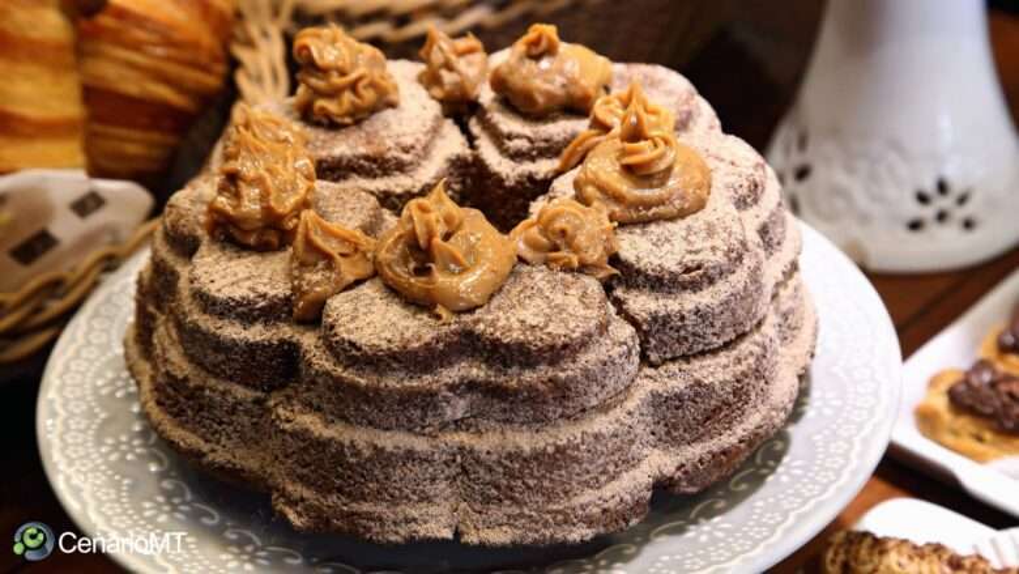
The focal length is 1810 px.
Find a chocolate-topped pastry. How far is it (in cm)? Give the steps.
Pixel: (511, 340)
Edges: (126, 347), (798, 275)
Size in pixels = sqrt((798 - 126)^2 + (347 - 275)^2) = 676 px
Physical size: about 24.0 cm
Depth = focal length * physical size / size in pixels = 1810 * 24.0 / 676 = 64.3 cm
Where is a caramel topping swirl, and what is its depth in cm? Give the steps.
Pixel: (261, 181)
Edges: (251, 247), (271, 113)
Size in pixels = sqrt((271 - 251)^2 + (247 - 113)^2) = 135 px
Physical size: about 5.0 cm
Depth = focal length * physical size / size in pixels = 1810 * 5.0 / 135 = 67.0 cm
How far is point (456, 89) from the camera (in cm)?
74.6
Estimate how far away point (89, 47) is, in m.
0.793
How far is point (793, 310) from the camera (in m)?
0.700
